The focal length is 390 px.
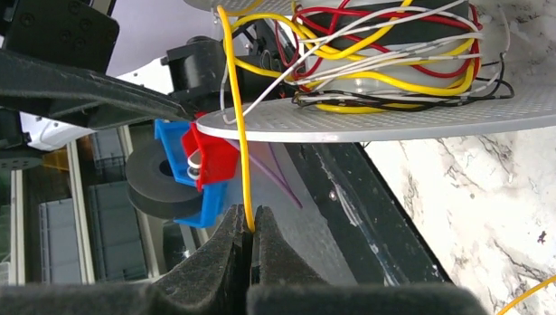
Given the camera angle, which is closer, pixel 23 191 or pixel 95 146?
pixel 23 191

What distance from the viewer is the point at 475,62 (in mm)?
178

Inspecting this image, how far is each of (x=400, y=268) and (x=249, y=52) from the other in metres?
0.403

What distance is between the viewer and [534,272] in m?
0.257

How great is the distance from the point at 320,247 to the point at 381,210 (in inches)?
5.94

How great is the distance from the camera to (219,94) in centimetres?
46.0

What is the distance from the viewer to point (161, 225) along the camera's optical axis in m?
2.290

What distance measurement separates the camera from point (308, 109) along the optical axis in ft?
0.615

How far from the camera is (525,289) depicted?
265 mm

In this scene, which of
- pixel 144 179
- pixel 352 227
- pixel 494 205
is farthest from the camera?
pixel 144 179

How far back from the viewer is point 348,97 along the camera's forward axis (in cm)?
17.0

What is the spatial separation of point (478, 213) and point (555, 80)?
107 millimetres

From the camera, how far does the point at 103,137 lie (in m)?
2.522

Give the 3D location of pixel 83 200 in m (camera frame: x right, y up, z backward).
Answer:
(-1.111, -0.245, -2.203)

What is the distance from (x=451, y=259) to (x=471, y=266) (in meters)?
0.019

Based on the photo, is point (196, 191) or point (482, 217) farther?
point (196, 191)

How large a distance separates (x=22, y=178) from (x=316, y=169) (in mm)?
2342

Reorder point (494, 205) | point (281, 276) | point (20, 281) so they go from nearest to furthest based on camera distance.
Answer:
point (281, 276) < point (494, 205) < point (20, 281)

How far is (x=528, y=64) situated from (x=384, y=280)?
247mm

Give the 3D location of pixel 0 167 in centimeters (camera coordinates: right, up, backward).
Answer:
(-34.4, -1.3, -47.3)

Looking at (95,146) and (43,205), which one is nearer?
(43,205)

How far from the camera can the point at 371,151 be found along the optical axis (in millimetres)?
393

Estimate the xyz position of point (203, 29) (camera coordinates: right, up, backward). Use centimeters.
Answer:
(-14.9, 25.6, -78.3)
